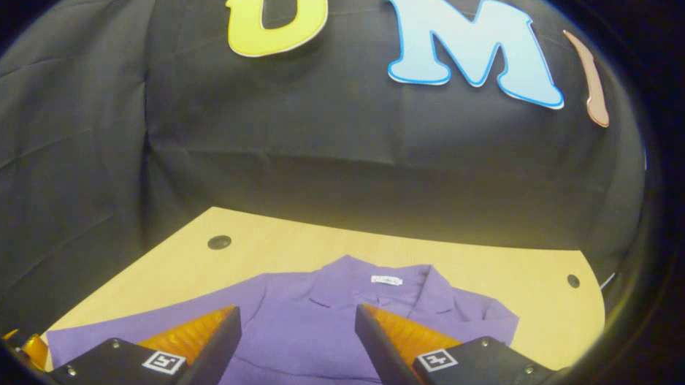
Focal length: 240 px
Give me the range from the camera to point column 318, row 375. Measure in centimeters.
18.9
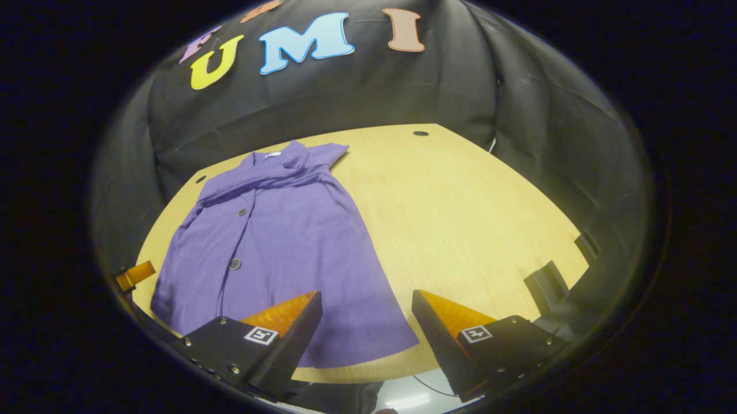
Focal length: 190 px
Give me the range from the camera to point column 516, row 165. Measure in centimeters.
52.0
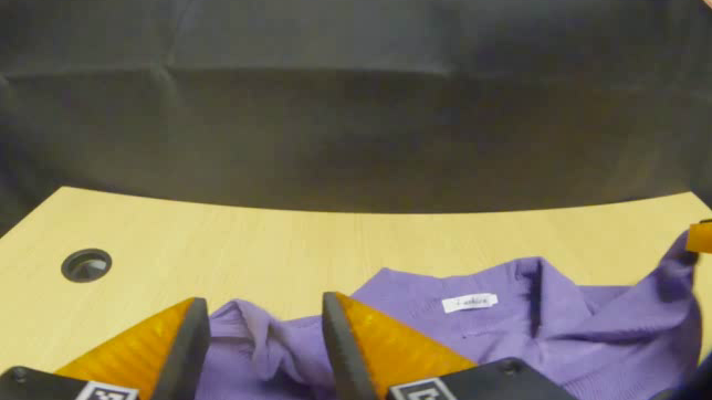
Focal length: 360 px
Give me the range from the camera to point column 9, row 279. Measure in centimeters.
22.6
